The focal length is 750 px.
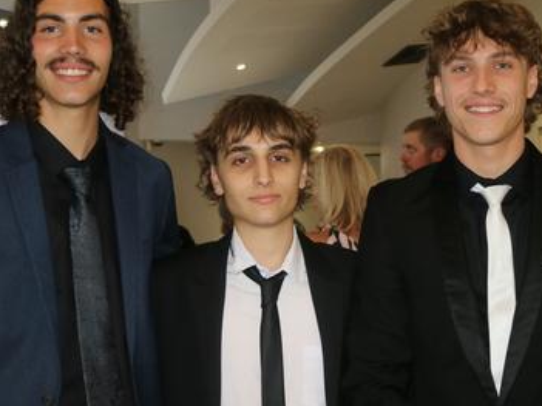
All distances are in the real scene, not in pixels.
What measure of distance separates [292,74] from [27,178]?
11071mm

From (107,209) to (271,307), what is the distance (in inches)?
18.3

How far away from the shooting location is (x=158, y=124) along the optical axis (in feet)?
39.3

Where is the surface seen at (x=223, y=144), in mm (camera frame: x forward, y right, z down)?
(2059, -129, -159)

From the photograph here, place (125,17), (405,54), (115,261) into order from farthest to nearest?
1. (405,54)
2. (125,17)
3. (115,261)

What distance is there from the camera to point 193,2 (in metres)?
11.9

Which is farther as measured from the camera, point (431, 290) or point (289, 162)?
point (289, 162)

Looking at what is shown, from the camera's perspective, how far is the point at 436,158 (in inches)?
156

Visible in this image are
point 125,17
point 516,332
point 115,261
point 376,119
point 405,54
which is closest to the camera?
point 516,332

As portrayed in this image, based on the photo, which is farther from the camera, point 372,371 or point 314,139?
point 314,139

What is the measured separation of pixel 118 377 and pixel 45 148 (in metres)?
0.57

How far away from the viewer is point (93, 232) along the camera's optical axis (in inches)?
69.4

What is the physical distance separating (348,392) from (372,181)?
2078 mm

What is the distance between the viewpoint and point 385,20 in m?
9.02

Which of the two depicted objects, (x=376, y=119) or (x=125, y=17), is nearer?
(x=125, y=17)

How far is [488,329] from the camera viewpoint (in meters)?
1.54

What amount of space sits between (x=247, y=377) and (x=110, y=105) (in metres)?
0.87

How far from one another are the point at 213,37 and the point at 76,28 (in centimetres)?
758

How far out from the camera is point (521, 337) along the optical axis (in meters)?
1.49

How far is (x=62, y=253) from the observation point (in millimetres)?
1731

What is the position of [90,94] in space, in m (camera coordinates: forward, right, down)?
(1.84, -0.43, -0.26)

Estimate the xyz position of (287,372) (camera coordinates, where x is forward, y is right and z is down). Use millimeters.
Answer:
(1840, 42, 417)

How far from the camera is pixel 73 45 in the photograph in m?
1.84
